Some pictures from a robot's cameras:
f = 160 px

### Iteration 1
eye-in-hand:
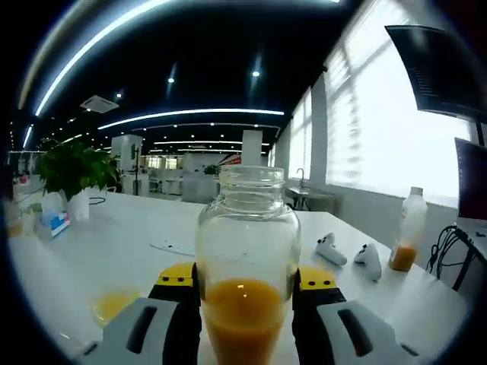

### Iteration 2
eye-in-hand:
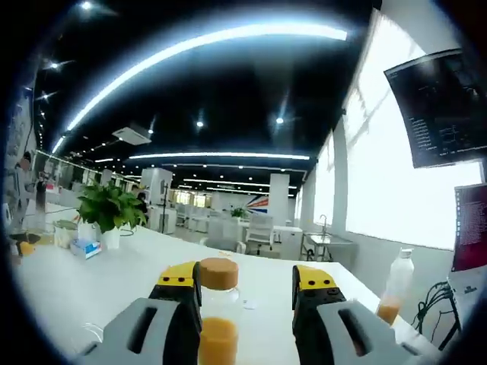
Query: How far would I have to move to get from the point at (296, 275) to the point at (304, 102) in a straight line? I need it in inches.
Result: 114.2 inches
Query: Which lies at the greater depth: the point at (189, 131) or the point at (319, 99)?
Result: the point at (189, 131)
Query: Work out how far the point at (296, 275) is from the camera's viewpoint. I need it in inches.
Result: 3.5 inches
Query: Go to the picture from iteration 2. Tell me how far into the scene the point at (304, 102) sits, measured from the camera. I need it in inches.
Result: 94.2 inches
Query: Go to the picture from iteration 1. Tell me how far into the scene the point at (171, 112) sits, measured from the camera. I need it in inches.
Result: 141.2 inches
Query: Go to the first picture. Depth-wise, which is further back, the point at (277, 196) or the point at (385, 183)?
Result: the point at (385, 183)
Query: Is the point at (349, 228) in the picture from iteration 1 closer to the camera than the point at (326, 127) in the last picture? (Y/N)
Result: Y
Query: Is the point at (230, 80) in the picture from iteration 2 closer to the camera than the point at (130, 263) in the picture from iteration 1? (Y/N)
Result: N
